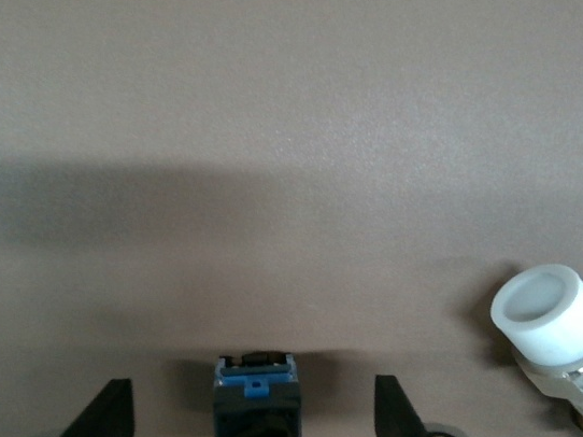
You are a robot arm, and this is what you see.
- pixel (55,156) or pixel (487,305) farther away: Pixel (487,305).
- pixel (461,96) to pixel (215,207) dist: 4.3 inches.
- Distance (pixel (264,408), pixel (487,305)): 4.3 inches.
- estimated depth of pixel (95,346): 6.6 inches.
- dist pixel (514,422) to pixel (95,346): 7.5 inches.
